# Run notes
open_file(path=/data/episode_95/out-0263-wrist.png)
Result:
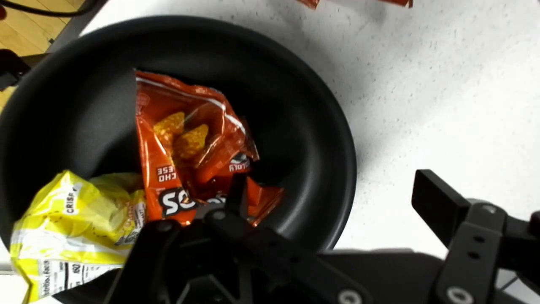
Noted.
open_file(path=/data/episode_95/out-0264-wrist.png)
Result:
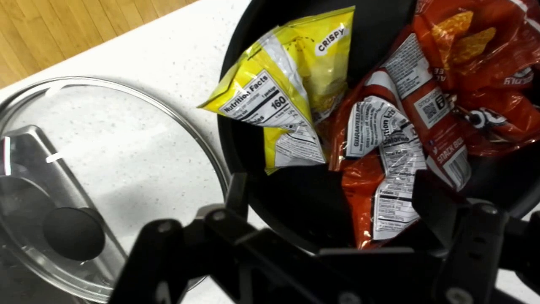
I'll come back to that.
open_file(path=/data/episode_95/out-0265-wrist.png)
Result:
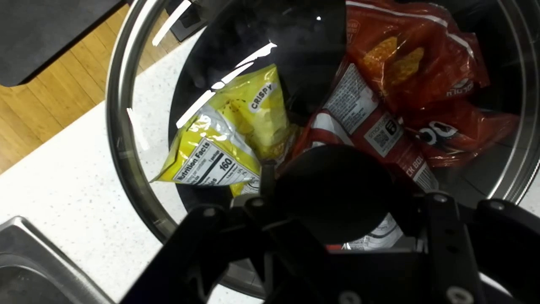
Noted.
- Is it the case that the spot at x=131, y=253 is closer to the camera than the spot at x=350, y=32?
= No.
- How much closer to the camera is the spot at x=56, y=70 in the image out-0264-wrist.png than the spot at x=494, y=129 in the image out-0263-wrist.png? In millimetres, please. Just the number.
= 59
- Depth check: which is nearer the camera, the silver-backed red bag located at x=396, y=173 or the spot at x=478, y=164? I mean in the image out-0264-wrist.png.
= silver-backed red bag located at x=396, y=173
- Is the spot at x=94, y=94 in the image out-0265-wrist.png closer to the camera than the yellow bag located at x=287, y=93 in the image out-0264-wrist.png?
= No.
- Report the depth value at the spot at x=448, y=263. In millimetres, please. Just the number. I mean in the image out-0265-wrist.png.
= 78
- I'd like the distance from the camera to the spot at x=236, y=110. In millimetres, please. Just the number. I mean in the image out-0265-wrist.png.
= 212
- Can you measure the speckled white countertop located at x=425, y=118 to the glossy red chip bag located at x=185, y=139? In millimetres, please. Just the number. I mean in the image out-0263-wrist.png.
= 256
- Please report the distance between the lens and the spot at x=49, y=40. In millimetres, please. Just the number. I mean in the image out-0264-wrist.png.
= 1151
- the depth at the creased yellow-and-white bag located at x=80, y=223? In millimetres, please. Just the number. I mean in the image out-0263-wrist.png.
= 217
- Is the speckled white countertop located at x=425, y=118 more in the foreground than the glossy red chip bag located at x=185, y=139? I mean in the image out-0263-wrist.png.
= No.
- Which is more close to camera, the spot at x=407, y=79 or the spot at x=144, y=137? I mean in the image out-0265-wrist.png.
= spot at x=407, y=79
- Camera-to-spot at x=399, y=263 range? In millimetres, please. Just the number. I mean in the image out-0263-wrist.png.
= 88
